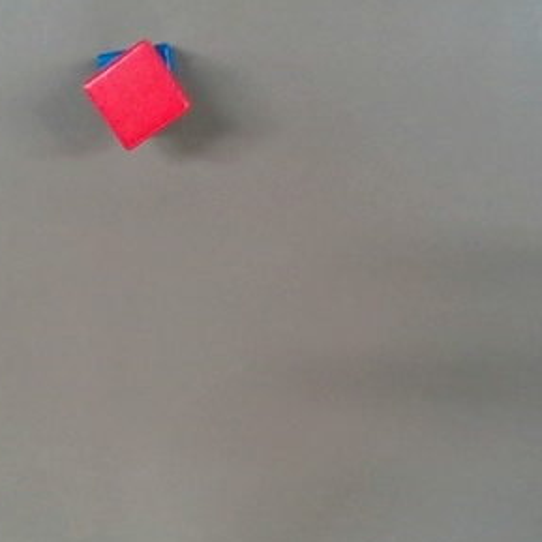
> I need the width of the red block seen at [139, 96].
~4.9 cm
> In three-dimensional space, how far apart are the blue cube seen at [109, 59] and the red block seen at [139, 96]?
~5.9 cm
